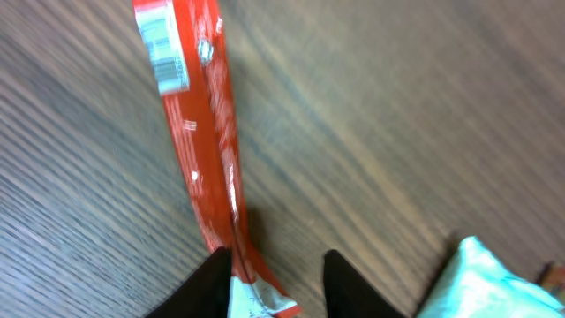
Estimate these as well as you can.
Along the image's horizontal axis, which side of the jaws does the red packet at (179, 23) fall on? left
Is a 0.03m forward movement of the gripper going to undershoot the white label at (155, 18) with the fingertips? (yes/no) yes
For lining up with the white label, which lateral direction is correct for the gripper? left
